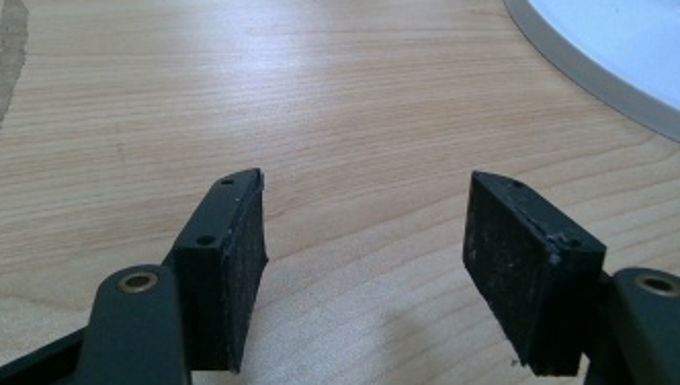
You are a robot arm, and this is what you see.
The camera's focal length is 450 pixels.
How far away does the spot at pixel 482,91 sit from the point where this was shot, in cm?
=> Estimated at 19.2 centimetres.
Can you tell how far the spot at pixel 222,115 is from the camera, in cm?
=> 15.8 centimetres, roughly.
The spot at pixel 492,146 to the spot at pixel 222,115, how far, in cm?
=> About 10.1 centimetres, straight-line.
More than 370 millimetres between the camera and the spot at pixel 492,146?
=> No.
